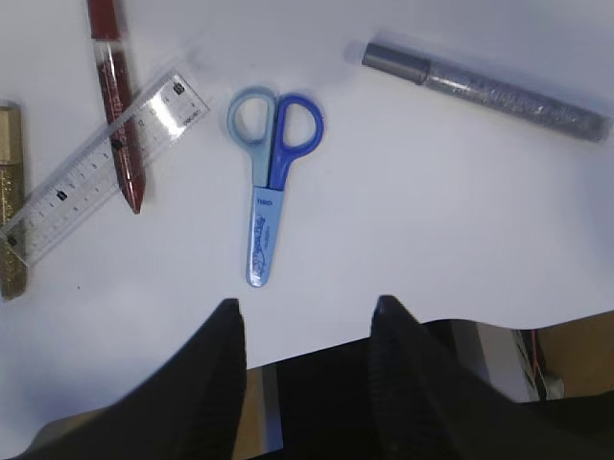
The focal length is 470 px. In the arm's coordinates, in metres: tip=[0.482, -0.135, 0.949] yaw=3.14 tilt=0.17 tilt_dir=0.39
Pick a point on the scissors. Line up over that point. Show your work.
Scissors: at (271, 155)
Spot straight below the gripper: (343, 124)
Gap right in the picture ≈ -0.039 m
Gap up in the picture ≈ -0.018 m
Picture right, in the arm's axes = (cos(yaw), sin(yaw)) = (cos(3.14), sin(3.14)) = (-1.000, 0.002)
Picture up, in the arm's axes = (-sin(yaw), cos(yaw)) = (-0.002, -1.000)
Move = gap right × picture right + gap up × picture up = -0.039 × (-1.000, 0.002) + (-0.018) × (-0.002, -1.000) = (0.039, 0.018) m
Target = tip + move = (0.482, -0.135) + (0.039, 0.018) = (0.521, -0.117) m
Distance to move = √(0.039² + 0.018²) = 0.043 m
Lined up before moving (within 0.02 m)? 0.043 ≥ 0.02, so no
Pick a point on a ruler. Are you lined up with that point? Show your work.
Ruler: at (169, 107)
Spot straight below the gripper: (343, 124)
Gap right in the picture ≈ -0.093 m
Gap up in the picture ≈ 0.009 m
Picture right, in the arm's axes = (cos(yaw), sin(yaw)) = (cos(3.14), sin(3.14)) = (-1.000, 0.002)
Picture up, in the arm's axes = (-sin(yaw), cos(yaw)) = (-0.002, -1.000)
Move = gap right × picture right + gap up × picture up = -0.093 × (-1.000, 0.002) + 0.009 × (-0.002, -1.000) = (0.093, -0.009) m
Target = tip + move = (0.482, -0.135) + (0.093, -0.009) = (0.575, -0.144) m
Distance to move = √(0.093² + (-0.009)²) = 0.093 m
Lined up (within 0.02 m)? 0.093 ≥ 0.02, so no
